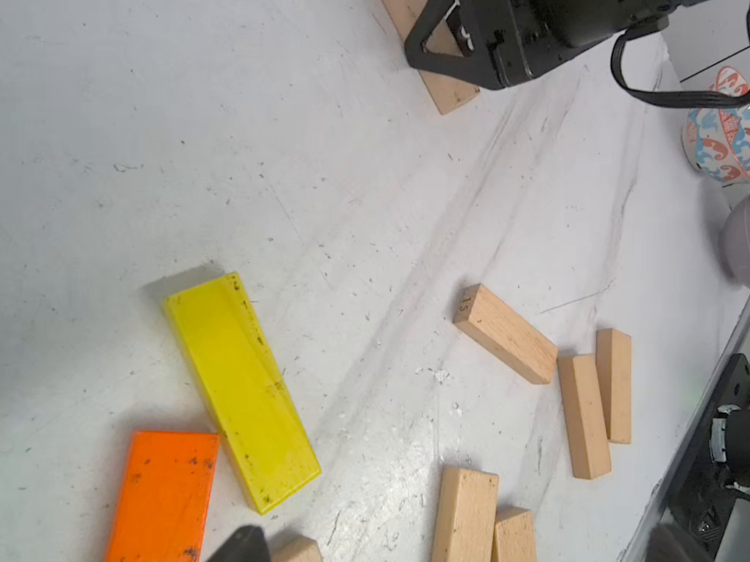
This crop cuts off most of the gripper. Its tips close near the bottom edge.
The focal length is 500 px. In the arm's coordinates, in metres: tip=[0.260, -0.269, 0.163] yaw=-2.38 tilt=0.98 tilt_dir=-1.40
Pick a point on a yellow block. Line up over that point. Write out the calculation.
Yellow block: at (242, 392)
Going straight down, the gripper lands at: (224, 484)
Offset right in the picture ≈ -0.001 m
Offset up in the picture ≈ 0.033 m
Picture right, in the arm's axes = (cos(yaw), sin(yaw)) = (cos(-2.38), sin(-2.38)) = (-0.724, -0.690)
Picture up, in the arm's axes = (-sin(yaw), cos(yaw)) = (0.690, -0.724)
Move = offset right × picture right + offset up × picture up = -0.001 × (-0.724, -0.690) + 0.033 × (0.690, -0.724) = (0.023, -0.023) m
New position = tip + move = (0.260, -0.269) + (0.023, -0.023) = (0.283, -0.292) m
Length of the move = √(0.023² + (-0.023)²) = 0.033 m
Lined up before moving (within 0.02 m)? 0.033 ≥ 0.02, so no
